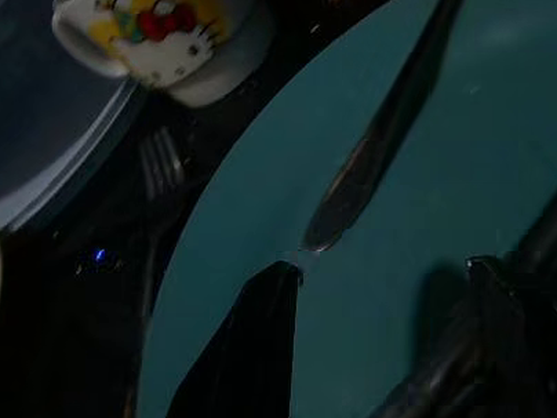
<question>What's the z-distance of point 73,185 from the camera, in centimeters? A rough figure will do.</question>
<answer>34 centimeters</answer>
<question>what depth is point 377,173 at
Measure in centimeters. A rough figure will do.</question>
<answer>18 centimeters</answer>
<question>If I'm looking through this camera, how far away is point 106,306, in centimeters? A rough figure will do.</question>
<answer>26 centimeters</answer>
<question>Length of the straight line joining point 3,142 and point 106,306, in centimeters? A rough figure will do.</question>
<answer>14 centimeters</answer>
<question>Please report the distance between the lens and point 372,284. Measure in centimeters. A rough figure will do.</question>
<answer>16 centimeters</answer>
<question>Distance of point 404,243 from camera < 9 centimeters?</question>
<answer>no</answer>
